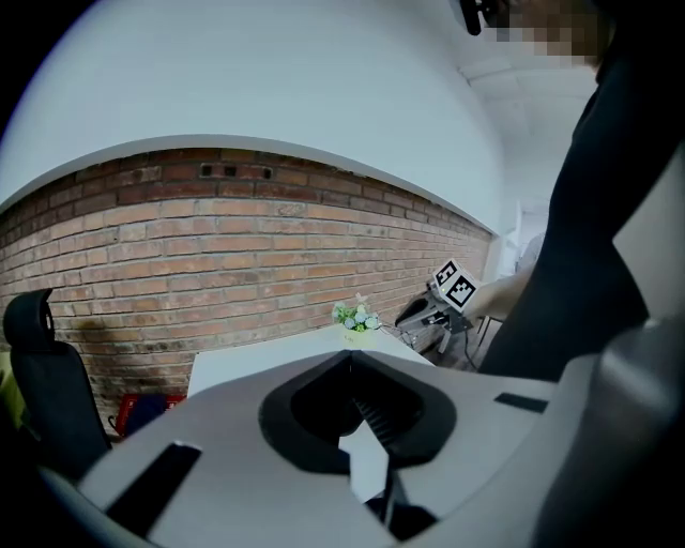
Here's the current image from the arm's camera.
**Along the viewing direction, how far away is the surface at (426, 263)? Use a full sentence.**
The estimated depth of the surface at (426, 263) from the camera is 108.4 centimeters.

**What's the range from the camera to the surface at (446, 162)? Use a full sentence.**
The depth of the surface at (446, 162) is 72.7 centimeters.

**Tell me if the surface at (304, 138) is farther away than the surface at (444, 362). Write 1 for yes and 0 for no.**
0

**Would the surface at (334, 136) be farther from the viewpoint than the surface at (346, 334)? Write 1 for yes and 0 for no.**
0

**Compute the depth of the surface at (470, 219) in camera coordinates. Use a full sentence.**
The z-distance from the camera to the surface at (470, 219) is 122.4 centimeters.

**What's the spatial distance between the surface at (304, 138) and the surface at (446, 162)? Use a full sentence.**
Between the surface at (304, 138) and the surface at (446, 162), the distance is 82.7 centimeters.

